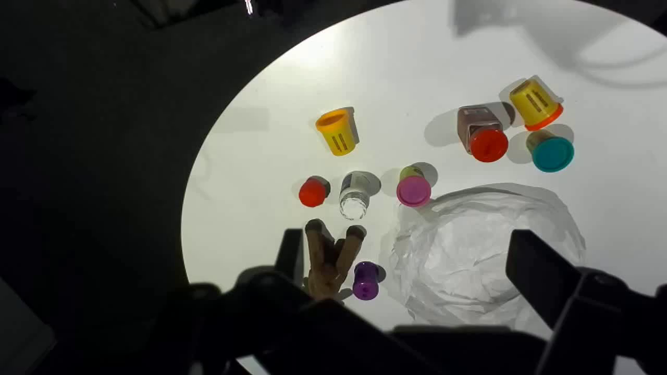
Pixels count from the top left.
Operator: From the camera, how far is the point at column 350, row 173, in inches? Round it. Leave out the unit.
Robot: 25
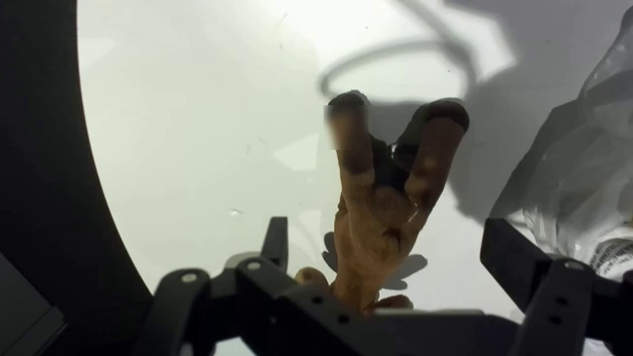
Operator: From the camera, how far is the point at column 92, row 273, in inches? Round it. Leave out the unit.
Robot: 71
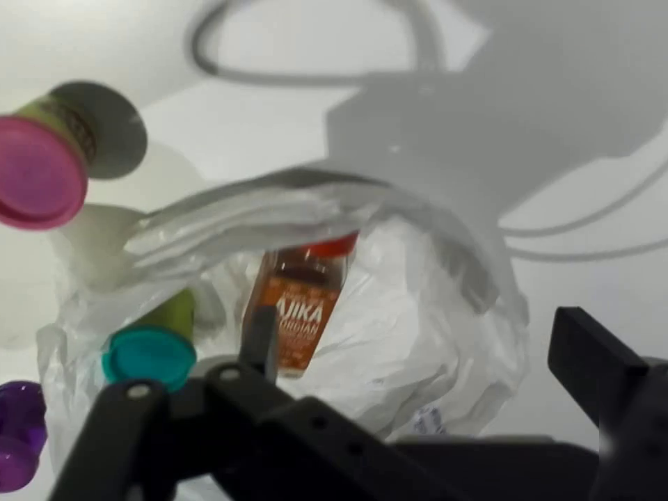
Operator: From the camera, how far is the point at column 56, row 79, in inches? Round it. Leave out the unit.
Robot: 10
